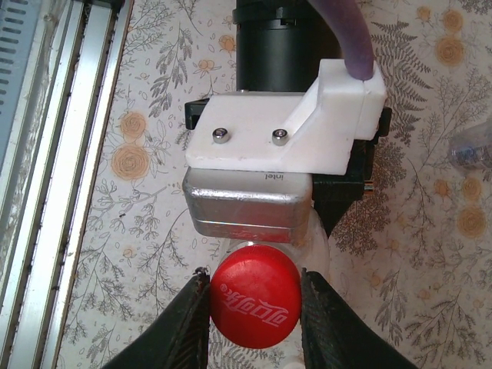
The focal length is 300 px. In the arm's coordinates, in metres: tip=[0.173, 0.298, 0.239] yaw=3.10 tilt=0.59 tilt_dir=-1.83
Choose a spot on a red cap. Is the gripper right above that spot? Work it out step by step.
Red cap: pixel (255, 304)
Spot straight below the gripper: (253, 287)
Gap right in the picture ≈ 0.000 m
Gap up in the picture ≈ -0.004 m
Picture right, in the arm's axes = (cos(yaw), sin(yaw)) = (cos(3.10), sin(3.10)) = (-0.999, 0.042)
Picture up, in the arm's axes = (-sin(yaw), cos(yaw)) = (-0.042, -0.999)
Move = gap right × picture right + gap up × picture up = 0.000 × (-0.999, 0.042) + (-0.004) × (-0.042, -0.999) = (0.000, 0.004) m
Target = tip + move = (0.173, 0.298) + (0.000, 0.004) = (0.173, 0.302) m
Distance to move = √(0.000² + 0.004²) = 0.004 m
Lined up (within 0.02 m)? 0.004 < 0.02, so yes
